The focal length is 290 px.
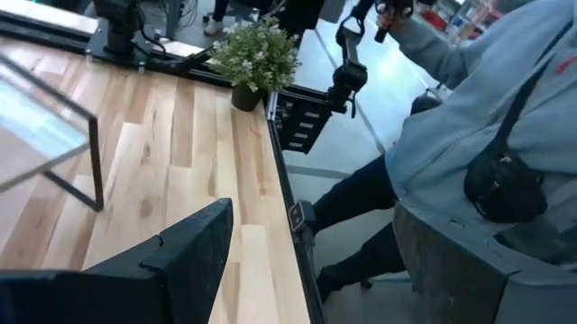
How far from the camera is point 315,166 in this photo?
2160 millimetres

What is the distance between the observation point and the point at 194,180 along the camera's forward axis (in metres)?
0.548

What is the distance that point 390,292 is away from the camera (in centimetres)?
161.2

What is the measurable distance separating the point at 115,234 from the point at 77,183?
0.112m

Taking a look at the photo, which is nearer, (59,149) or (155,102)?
(59,149)

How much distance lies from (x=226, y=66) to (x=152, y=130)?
0.673 ft

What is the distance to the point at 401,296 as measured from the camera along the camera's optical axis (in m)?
1.619

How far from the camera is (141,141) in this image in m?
0.560

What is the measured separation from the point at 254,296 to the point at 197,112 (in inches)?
17.17

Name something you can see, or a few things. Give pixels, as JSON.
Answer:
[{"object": "grey hoodie", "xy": [477, 135]}]

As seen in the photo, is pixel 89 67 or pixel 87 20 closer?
pixel 89 67

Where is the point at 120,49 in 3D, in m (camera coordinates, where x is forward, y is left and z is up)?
(0.667, 0.393, 0.267)

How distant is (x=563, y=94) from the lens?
492mm

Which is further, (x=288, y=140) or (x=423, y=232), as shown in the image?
(x=288, y=140)

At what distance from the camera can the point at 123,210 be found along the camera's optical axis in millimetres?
456

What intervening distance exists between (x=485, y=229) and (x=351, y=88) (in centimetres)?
51.4

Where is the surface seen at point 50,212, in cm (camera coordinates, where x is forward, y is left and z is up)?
(41.3, 34.3, -6.9)

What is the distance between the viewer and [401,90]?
3888mm
